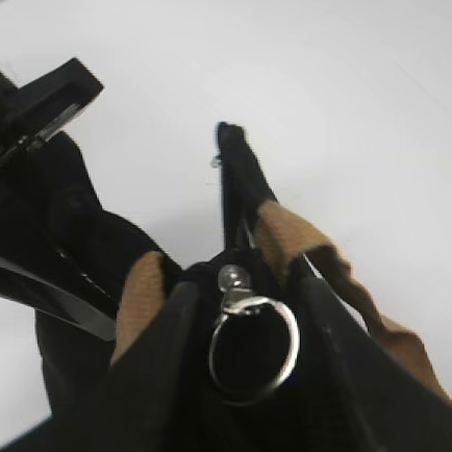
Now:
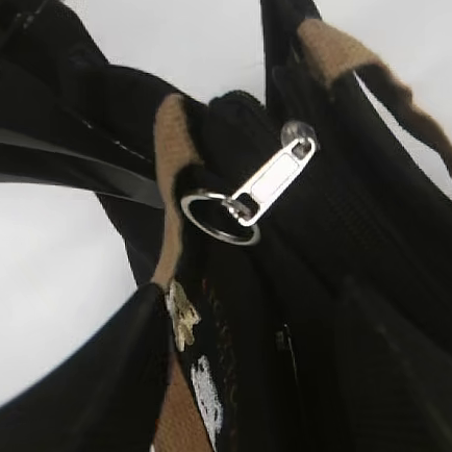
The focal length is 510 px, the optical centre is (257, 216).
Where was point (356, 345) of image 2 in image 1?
on the gripper
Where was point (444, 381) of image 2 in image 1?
on the gripper
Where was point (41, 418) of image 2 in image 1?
on the gripper
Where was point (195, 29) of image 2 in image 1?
[161, 147]
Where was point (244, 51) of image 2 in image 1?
[203, 175]
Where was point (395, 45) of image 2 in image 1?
[335, 195]
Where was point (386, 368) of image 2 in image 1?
on the gripper
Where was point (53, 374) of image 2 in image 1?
on the gripper
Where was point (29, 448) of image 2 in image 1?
on the gripper
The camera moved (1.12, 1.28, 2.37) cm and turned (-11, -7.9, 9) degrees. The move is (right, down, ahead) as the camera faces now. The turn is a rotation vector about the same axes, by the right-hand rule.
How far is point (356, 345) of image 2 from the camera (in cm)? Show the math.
Same point in image 1: it moves with the camera, so can't triangulate
Depth by eye ≈ 10.1 cm
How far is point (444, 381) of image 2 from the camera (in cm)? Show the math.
Same point in image 1: it moves with the camera, so can't triangulate
Depth by eye ≈ 7.8 cm
